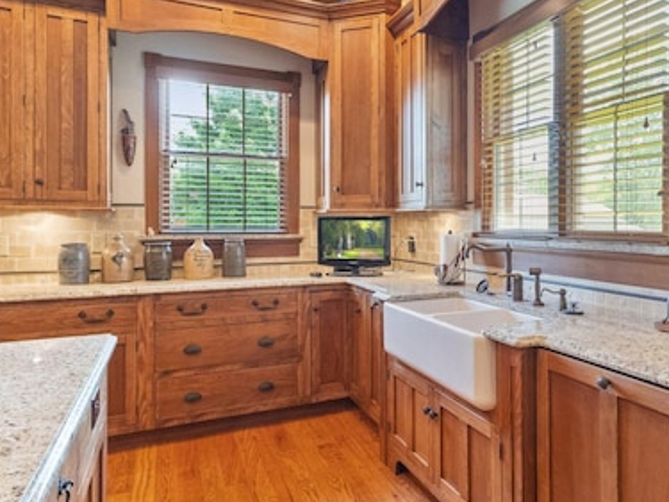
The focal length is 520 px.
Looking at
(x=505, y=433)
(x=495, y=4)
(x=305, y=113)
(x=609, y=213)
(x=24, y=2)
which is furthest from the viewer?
(x=305, y=113)

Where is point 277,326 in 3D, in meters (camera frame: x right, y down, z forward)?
(-0.33, 0.46, 3.38)

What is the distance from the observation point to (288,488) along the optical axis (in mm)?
2597

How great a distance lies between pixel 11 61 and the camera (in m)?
3.18

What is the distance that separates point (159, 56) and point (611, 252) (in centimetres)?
315

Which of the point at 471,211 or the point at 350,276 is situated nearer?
the point at 471,211

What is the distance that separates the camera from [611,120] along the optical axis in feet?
6.40

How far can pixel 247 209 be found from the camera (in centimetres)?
395

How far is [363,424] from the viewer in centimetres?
329

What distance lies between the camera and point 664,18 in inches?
65.0

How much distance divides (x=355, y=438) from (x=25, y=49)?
2.92 m

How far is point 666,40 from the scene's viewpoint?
65.0 inches

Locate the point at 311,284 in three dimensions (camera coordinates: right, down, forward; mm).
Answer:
(-124, 208, 3397)

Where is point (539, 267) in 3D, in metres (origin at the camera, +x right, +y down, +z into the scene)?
(0.99, 0.08, 2.37)

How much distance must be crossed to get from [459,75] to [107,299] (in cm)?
238

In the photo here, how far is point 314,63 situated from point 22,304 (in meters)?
2.44

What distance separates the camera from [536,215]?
2.43m

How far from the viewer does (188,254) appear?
141 inches

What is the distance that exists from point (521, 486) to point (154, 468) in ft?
6.64

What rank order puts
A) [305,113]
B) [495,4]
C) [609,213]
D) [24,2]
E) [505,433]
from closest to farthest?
[505,433], [609,213], [495,4], [24,2], [305,113]

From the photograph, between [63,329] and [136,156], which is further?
[136,156]

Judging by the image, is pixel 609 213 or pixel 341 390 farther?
pixel 341 390

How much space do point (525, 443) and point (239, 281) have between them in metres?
2.16
